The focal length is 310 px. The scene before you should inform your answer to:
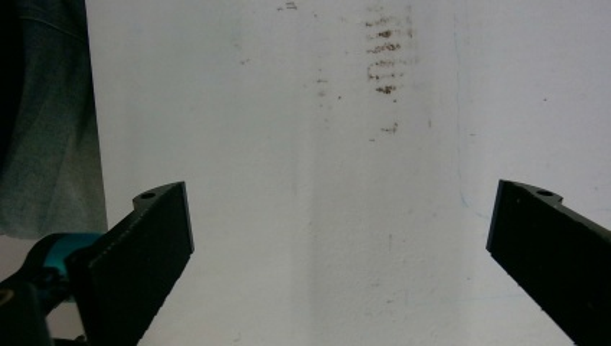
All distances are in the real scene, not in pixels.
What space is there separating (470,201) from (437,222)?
3.5 cm

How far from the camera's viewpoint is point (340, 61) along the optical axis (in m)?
0.258

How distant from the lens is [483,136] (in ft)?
0.883

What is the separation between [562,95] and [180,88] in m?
0.326

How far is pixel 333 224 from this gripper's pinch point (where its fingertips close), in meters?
0.160

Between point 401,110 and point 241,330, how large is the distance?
9.19 inches

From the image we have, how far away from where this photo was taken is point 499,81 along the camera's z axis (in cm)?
26.6

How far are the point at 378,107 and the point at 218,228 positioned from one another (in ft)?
0.552

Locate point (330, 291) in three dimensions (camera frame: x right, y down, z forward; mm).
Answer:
(22, 104, 271)

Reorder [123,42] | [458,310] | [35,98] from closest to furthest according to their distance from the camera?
[123,42] < [458,310] < [35,98]

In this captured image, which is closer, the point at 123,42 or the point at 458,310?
the point at 123,42

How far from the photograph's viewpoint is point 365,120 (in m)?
0.263

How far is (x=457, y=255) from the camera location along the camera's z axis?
275mm

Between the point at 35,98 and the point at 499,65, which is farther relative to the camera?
the point at 35,98

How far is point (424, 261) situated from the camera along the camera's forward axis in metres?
0.274

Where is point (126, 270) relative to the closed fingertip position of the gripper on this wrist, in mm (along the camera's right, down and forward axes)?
(-48, 15, -45)

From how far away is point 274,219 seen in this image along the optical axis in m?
0.265

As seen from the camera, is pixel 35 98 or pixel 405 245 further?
pixel 35 98

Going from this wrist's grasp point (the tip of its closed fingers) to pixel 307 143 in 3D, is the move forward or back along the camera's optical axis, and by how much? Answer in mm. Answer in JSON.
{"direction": "forward", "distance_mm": 149}

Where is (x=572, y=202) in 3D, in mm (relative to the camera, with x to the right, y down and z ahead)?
(240, 27, 278)

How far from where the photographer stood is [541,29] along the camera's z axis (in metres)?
0.265

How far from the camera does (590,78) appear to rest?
27.1 cm

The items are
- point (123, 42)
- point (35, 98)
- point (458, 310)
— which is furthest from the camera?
point (35, 98)

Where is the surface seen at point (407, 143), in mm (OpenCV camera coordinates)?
(87, -25, 266)

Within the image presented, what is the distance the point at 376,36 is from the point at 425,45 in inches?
1.66

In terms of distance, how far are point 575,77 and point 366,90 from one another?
0.604ft

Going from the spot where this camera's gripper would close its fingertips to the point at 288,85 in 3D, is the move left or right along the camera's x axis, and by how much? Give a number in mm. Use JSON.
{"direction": "left", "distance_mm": 22}
